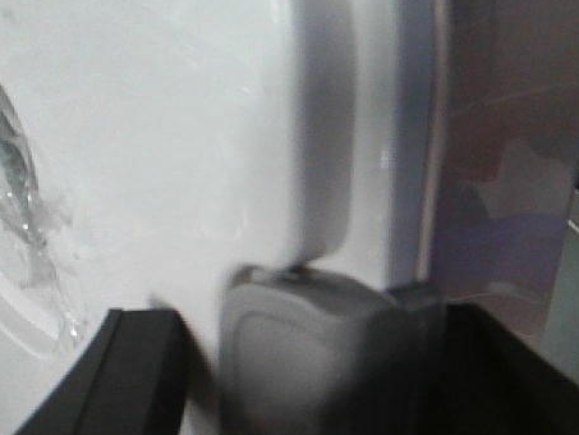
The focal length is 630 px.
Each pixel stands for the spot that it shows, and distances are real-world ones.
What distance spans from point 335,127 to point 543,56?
1.50 inches

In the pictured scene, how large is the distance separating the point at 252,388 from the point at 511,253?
0.173ft

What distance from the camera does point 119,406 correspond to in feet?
0.276

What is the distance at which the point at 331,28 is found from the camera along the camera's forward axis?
0.075 meters

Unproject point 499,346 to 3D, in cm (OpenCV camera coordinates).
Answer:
(3.0, 1.8, 9.3)

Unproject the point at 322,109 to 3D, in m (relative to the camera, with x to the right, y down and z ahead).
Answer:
(0.004, -0.014, 0.080)

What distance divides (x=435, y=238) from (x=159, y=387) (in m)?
0.044

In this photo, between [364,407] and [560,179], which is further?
[560,179]

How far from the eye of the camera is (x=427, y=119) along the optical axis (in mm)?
83

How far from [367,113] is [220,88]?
0.83 inches

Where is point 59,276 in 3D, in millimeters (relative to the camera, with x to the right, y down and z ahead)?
(-56, 14, 157)

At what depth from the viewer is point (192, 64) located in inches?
3.54

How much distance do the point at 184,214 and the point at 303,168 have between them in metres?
0.030

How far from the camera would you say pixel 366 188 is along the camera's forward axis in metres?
0.087

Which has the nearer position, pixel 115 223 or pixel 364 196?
pixel 364 196

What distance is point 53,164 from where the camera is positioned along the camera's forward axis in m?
0.134

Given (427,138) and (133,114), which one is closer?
(427,138)

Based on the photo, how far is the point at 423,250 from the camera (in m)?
0.092

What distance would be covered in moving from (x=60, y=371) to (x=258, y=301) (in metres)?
0.115

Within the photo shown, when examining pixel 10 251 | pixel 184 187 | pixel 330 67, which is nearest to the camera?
pixel 330 67

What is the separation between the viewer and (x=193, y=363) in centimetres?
11.5

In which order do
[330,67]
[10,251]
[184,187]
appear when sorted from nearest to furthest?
[330,67] → [184,187] → [10,251]

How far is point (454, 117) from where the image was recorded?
0.087 metres
